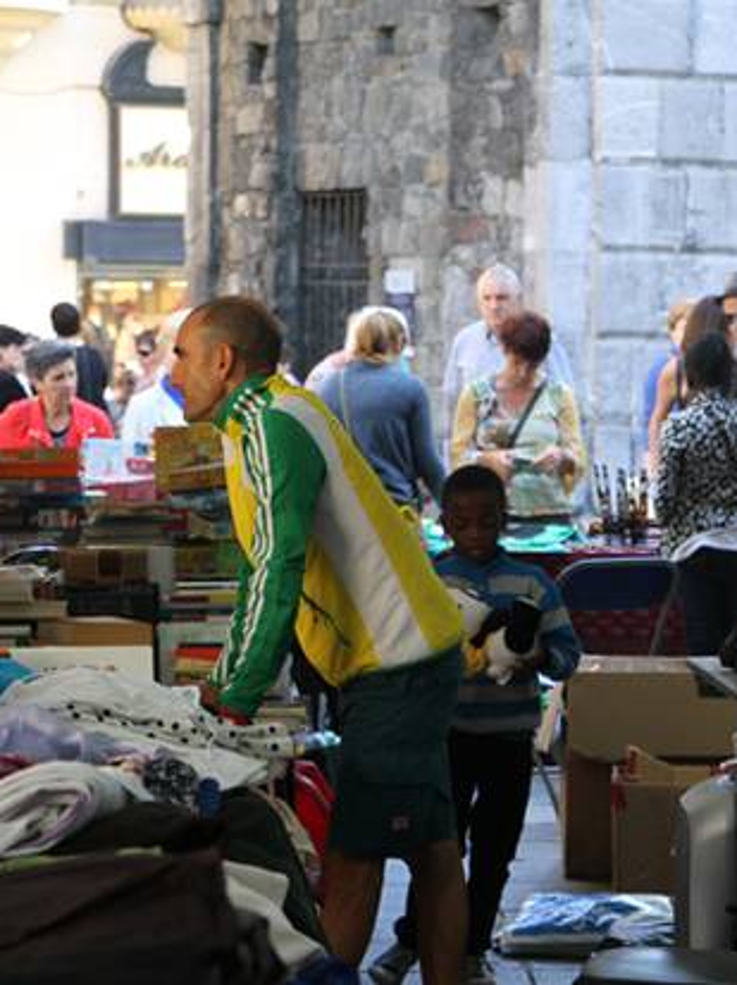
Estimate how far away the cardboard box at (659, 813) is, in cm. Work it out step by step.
Edges: (638, 748), (638, 892)
Actual size ≈ 38.2 cm
Size in the image = 892 - 748 = 144 px
Focal length ≈ 5310 px
Distance from the camera = focal length × actual size / size in the image = 5310 × 38.2 / 144 = 1408.6 cm
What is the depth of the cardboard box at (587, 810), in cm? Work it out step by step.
Edges: (584, 754), (583, 883)
Actual size ≈ 37.5 cm
Size in the image = √((584 - 583)² + (883 - 754)²) = 129 px
Distance from the camera = focal length × actual size / size in the image = 5310 × 37.5 / 129 = 1543.6 cm
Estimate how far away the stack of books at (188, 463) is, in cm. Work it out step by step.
Edges: (153, 458), (224, 458)
Actual size ≈ 21.2 cm
Size in the image = 224 - 153 = 71 px
Distance from the camera = focal length × actual size / size in the image = 5310 × 21.2 / 71 = 1585.5 cm
